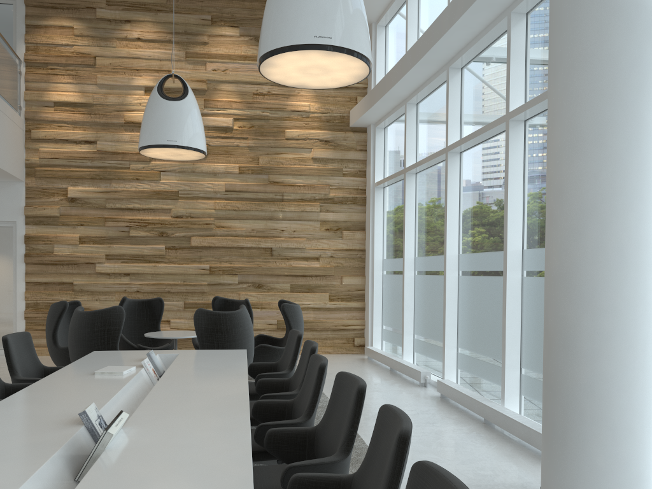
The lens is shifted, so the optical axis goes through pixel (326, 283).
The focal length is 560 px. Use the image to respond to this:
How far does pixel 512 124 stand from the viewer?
5779 millimetres

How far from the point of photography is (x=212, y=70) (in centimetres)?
1032

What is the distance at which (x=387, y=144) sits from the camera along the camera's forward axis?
10.2m

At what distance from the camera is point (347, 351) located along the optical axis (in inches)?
421

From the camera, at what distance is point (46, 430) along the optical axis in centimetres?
281

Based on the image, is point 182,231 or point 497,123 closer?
point 497,123

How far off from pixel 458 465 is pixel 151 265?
289 inches

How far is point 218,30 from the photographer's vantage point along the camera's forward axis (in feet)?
33.9

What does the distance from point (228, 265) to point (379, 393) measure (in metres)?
4.38

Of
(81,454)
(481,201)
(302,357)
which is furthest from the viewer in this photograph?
(481,201)

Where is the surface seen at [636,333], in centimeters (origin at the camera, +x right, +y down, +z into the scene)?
(184, 30, 334)

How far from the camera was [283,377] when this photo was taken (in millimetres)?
5160

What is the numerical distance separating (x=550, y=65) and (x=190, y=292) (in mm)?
7934

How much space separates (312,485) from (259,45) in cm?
318

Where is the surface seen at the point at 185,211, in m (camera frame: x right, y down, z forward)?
(-2.57, -1.31, 10.32)

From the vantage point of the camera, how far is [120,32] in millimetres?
10105

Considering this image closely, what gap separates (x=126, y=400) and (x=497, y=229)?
4.38 metres

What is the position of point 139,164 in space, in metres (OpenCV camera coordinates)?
(-3.38, -2.15, 10.20)

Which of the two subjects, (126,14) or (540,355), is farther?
(126,14)

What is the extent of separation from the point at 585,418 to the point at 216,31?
31.1ft

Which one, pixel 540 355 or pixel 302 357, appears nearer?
pixel 302 357

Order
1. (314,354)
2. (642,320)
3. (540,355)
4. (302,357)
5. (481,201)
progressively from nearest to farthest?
(642,320)
(314,354)
(302,357)
(540,355)
(481,201)

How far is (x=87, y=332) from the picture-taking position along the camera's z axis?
6.05m
